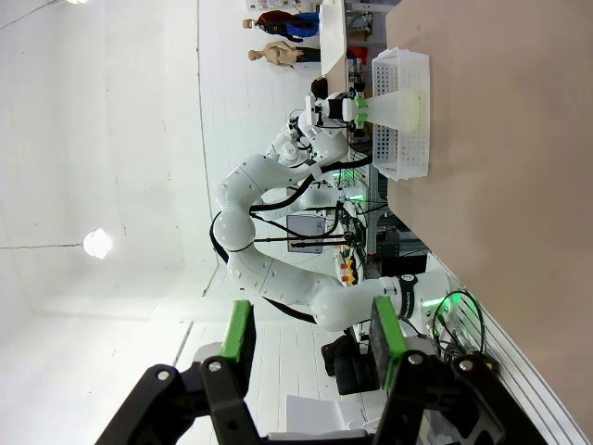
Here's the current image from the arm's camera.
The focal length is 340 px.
Estimate how far from the lens the spot at (45, 370) is. Roughly is fine. Tell me briefly.
Answer:
The scene depth at the spot at (45, 370) is 2.6 m.
Tell me the distance from the viewpoint to the spot at (326, 200). Roughly is fine. Answer in a sentence.
Answer:
The distance from the camera to the spot at (326, 200) is 2.2 m.
How far is the spot at (36, 328) from where the picture was taken? Roughly is fine. Answer in a sentence.
Answer:
The range from the camera to the spot at (36, 328) is 3.2 m.
The spot at (49, 235) from the spot at (126, 118), distance? Roughly is fine. Answer in a sentence.
Answer:
As the crow flies, the spot at (49, 235) to the spot at (126, 118) is 2.1 m.
From the camera, how far is the spot at (126, 118)? Roughly is fine. Tell me briefly.
Answer:
The spot at (126, 118) is at a depth of 3.9 m.
Is the spot at (49, 235) further back in the scene than the spot at (64, 350)?
Answer:
Yes
